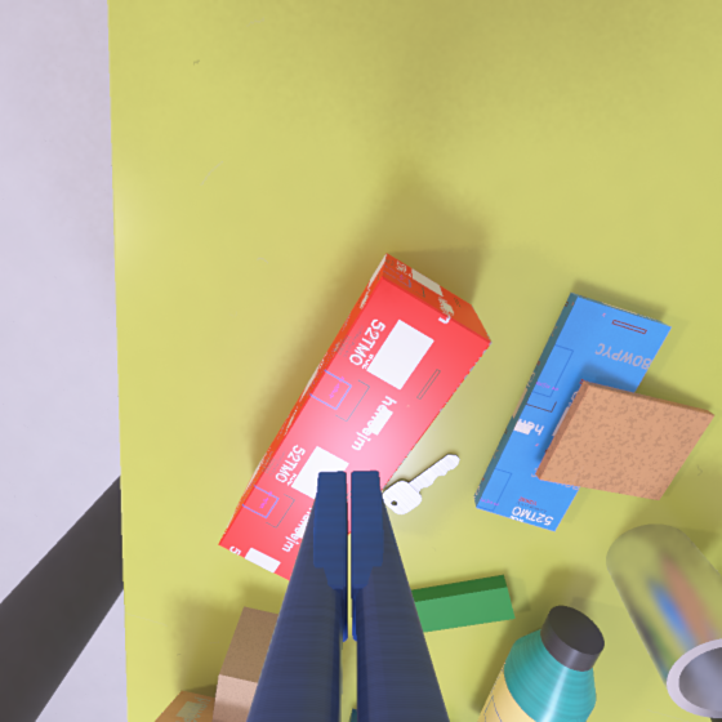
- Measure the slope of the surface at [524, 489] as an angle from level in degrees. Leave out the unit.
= 0
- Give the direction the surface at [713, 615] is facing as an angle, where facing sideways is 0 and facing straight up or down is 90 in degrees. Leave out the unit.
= 0
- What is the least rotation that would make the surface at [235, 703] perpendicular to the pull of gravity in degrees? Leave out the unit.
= 0
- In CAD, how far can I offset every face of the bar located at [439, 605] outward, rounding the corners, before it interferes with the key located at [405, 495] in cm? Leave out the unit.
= 6
